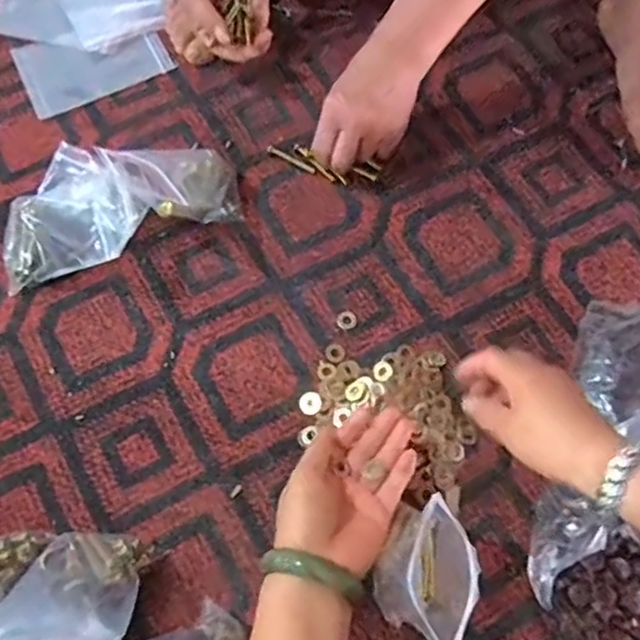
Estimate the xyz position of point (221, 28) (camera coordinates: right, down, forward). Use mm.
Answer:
(-91, -269, 567)

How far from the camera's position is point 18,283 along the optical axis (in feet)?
1.783

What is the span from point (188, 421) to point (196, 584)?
0.424ft

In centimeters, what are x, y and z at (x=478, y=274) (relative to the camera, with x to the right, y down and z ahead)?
(14.6, -4.1, 56.4)

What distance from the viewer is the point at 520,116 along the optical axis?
0.629 metres

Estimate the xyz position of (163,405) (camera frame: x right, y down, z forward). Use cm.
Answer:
(-13.4, 7.3, 51.0)

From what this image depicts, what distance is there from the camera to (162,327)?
537mm

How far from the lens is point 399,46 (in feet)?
1.738

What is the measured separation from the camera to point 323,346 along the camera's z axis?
537 millimetres

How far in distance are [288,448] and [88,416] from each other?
0.570ft

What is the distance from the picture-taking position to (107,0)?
0.675m

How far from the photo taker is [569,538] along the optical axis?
0.443 meters

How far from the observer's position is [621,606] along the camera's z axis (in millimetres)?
450

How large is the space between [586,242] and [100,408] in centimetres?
46.9

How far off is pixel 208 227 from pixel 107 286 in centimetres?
10.9

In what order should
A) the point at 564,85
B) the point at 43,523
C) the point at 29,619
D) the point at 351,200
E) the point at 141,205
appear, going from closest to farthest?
the point at 29,619 → the point at 43,523 → the point at 141,205 → the point at 351,200 → the point at 564,85

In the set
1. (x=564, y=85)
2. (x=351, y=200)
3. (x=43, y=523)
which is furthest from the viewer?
(x=564, y=85)

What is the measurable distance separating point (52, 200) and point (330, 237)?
0.818 ft

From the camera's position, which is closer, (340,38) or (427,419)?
(427,419)

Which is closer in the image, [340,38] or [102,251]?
[102,251]

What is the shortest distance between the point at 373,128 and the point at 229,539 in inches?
14.48

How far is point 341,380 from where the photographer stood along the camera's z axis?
1.716 ft

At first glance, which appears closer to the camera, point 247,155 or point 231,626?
point 231,626
